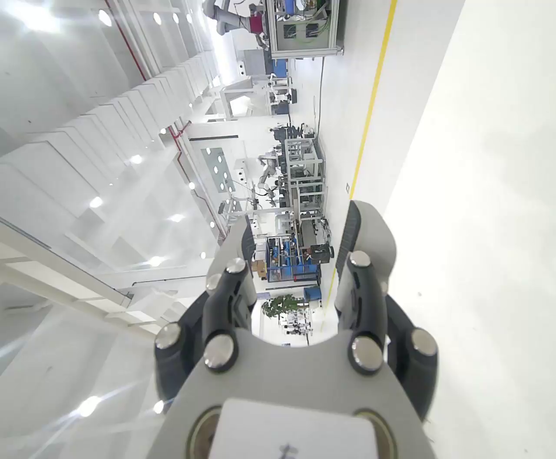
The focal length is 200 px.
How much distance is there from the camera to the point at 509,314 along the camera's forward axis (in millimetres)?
209

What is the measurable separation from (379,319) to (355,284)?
18 millimetres

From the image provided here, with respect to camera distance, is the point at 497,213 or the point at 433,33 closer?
the point at 497,213

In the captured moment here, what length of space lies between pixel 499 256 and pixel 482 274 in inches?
1.29

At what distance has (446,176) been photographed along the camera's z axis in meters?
0.283

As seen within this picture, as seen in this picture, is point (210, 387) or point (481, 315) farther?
point (481, 315)

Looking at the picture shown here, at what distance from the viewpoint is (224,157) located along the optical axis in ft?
19.129

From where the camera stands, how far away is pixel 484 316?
0.776 ft

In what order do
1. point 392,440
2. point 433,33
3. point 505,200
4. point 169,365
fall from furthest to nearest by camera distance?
point 433,33, point 505,200, point 169,365, point 392,440

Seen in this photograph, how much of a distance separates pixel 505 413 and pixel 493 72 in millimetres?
378

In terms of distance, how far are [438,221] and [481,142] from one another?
118 mm

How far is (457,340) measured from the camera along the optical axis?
0.273 metres

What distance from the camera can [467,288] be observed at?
257 millimetres

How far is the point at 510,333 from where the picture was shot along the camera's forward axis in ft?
0.684

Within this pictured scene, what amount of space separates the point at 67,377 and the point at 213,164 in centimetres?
510.0

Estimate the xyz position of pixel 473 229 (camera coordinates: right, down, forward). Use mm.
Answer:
(227, 19, 245)

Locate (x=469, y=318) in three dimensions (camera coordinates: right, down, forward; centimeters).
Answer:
(23.0, 13.6, 25.5)

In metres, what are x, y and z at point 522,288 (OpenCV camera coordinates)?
(0.232, 0.076, 0.197)

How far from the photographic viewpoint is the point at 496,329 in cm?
22.3

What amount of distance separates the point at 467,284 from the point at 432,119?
0.247 m

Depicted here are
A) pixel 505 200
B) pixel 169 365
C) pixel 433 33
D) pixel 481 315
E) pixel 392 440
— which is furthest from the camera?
pixel 433 33

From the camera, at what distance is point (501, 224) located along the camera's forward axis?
0.701 ft

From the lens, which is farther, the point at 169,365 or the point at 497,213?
the point at 497,213
